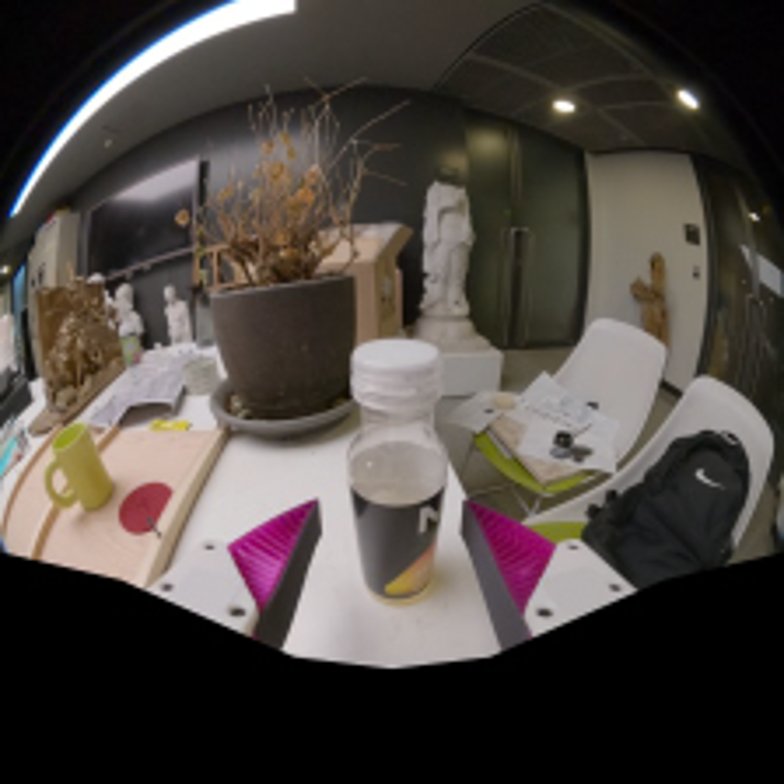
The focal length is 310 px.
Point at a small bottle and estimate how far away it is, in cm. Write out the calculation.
Position in the image: (397, 467)
Edges: (348, 470), (446, 470)
Size in the image = 446 - 348 = 98 px
True size ≈ 4.8 cm
Depth = focal length × true size / size in the image = 310 × 4.8 / 98 = 15.2 cm
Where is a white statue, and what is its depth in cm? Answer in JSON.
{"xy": [176, 316], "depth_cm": 190.8}
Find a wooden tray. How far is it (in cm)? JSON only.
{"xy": [169, 449], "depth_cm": 35.3}
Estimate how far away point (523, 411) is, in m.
0.987
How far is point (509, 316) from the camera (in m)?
2.952
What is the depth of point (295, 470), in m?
0.339
